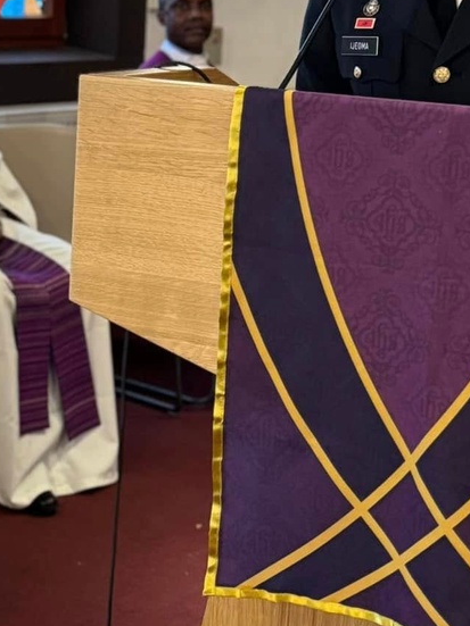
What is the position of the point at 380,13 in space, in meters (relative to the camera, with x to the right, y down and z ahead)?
(0.18, -0.36, 1.80)

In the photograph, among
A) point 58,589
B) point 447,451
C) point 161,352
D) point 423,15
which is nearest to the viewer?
point 447,451

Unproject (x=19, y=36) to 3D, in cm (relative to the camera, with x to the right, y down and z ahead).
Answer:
(-83, -107, 569)

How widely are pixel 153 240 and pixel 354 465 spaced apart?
0.30 m

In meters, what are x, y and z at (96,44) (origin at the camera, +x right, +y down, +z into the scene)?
(-0.54, -1.05, 5.74)

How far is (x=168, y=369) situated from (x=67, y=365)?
1299 mm

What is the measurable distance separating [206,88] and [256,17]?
482 cm

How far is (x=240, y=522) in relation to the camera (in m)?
1.53

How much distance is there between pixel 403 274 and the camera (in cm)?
141

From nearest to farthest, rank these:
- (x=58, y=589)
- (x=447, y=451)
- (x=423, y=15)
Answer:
(x=447, y=451), (x=423, y=15), (x=58, y=589)

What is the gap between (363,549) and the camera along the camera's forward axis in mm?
1476

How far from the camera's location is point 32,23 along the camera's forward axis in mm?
5727

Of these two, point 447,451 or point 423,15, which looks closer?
point 447,451

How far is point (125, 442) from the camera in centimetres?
436

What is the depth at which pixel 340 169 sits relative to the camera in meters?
1.44

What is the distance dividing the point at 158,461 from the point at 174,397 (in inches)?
24.4

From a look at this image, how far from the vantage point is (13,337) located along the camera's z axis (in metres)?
3.87

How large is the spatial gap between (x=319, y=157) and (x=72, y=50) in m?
4.46

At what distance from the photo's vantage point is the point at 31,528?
3716 millimetres

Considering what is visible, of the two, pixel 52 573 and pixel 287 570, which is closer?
pixel 287 570

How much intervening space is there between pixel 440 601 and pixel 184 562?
2.14 metres

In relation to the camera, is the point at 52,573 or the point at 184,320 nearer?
the point at 184,320

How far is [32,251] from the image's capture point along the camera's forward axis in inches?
166
